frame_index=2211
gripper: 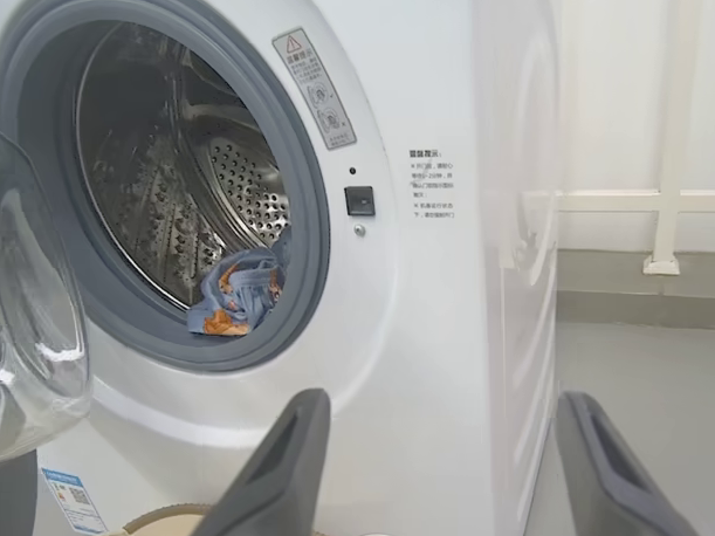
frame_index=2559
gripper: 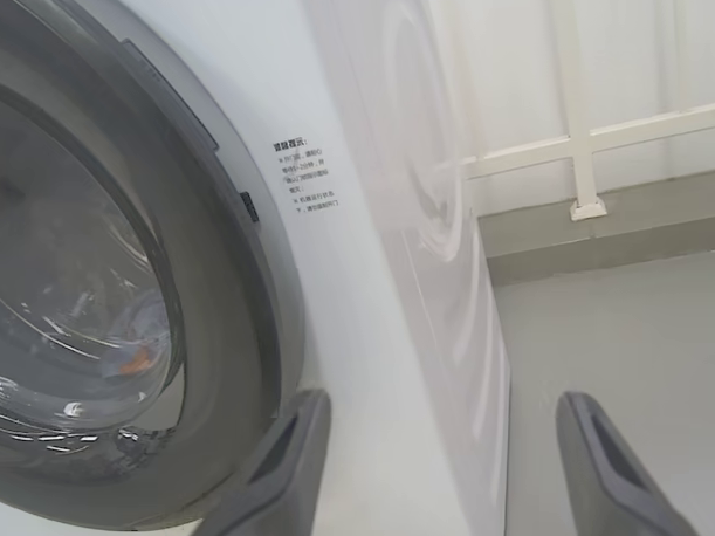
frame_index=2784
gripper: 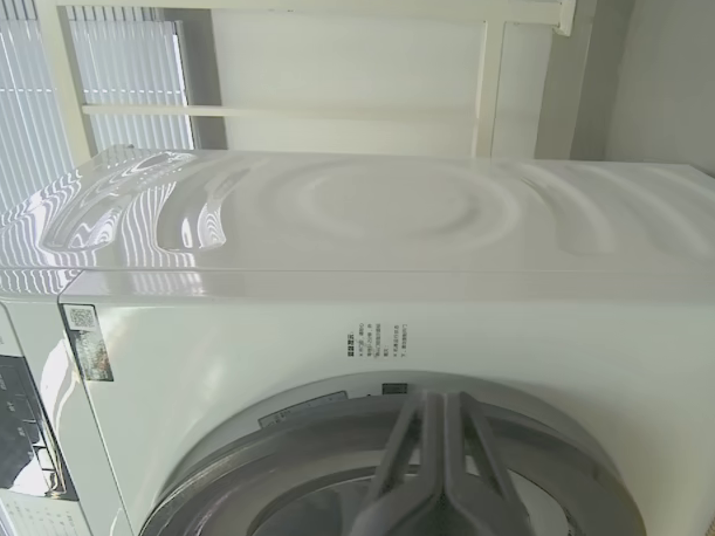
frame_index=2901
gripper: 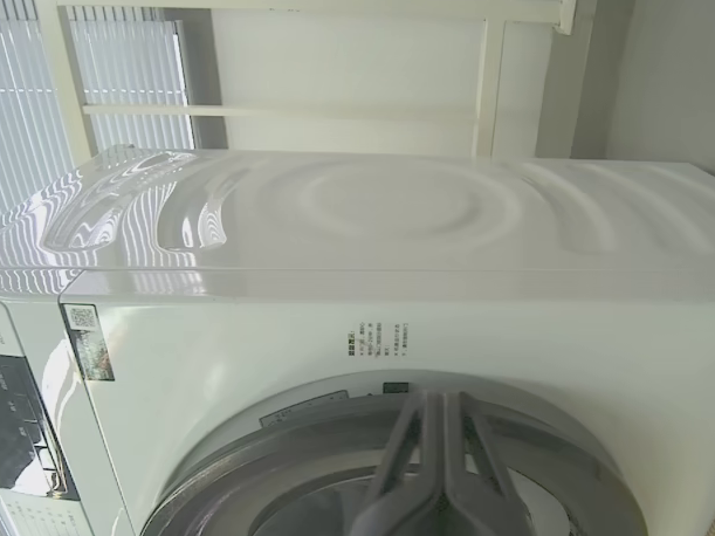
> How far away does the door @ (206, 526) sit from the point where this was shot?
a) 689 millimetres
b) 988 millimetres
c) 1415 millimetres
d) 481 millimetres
d
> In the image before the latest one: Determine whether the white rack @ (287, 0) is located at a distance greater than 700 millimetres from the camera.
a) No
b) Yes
b
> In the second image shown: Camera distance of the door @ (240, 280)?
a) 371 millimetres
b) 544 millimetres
a
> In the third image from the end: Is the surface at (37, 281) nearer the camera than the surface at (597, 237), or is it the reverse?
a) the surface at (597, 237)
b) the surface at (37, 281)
b
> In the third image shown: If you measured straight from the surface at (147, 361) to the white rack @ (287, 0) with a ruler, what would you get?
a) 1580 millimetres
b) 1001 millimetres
b
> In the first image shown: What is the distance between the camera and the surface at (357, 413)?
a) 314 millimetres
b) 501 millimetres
b
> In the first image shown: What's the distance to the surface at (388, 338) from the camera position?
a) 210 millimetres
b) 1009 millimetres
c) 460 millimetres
c
